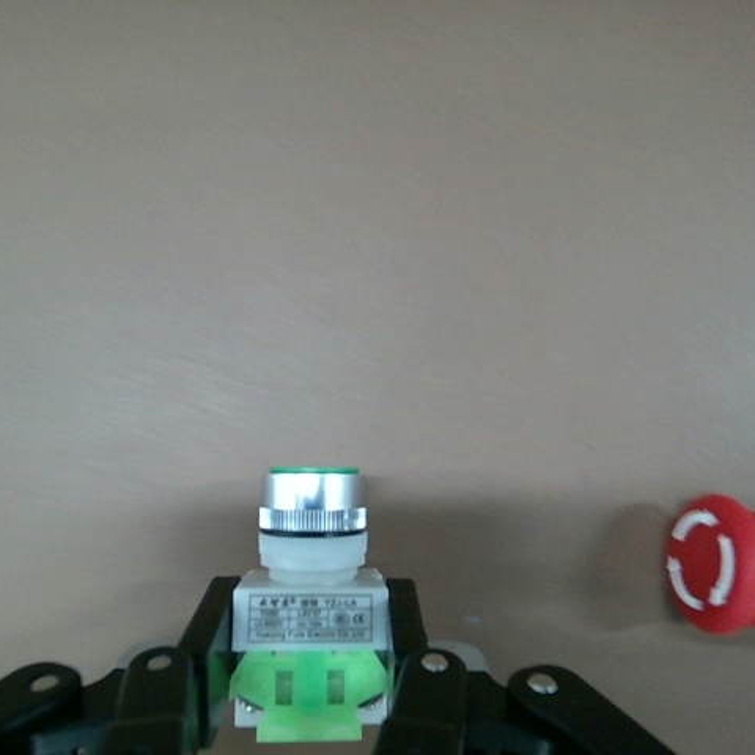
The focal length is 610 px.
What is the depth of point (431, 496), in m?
0.184
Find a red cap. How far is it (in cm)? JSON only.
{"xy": [727, 557], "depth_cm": 16.2}
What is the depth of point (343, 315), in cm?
19.0
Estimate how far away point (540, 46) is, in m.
0.204
